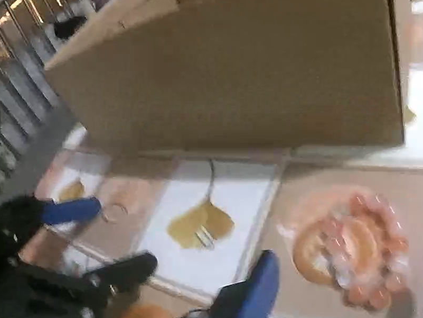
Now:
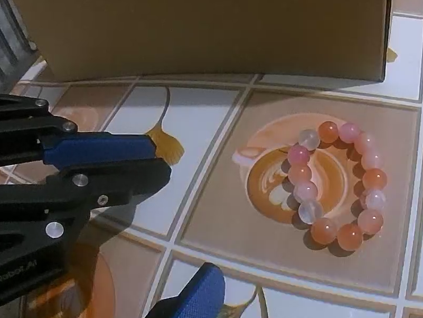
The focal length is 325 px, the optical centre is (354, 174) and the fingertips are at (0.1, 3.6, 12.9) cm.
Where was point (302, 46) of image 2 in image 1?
[328, 122]
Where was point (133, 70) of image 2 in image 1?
[177, 143]
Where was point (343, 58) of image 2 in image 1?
[364, 129]
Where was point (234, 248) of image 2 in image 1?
[285, 308]
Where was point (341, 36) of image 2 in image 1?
[362, 112]
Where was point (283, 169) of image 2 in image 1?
[321, 239]
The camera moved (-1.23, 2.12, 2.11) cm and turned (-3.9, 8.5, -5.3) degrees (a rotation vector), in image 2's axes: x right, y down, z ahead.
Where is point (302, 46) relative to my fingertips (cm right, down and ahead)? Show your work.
In image 1: (328, 122)
Lens distortion: too large to triangulate
Estimated depth: about 16.0 cm
Right of the camera: about -2.8 cm
Down from the camera: about -6.7 cm
From the fingertips = (right, down, depth) - fingertips = (-2.8, -6.7, 16.0) - (0.1, 3.6, 12.9) = (-2.9, -10.3, 3.1) cm
Between the fingers? no
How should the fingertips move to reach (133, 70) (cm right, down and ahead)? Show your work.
In image 1: (177, 143)
Lens distortion: too large to triangulate
Estimated depth: about 18.9 cm
Right of the camera: about -16.2 cm
Down from the camera: about -7.6 cm
From the fingertips = (right, down, depth) - fingertips = (-16.2, -7.6, 18.9) - (0.1, 3.6, 12.9) = (-16.3, -11.2, 6.0) cm
Between the fingers? no
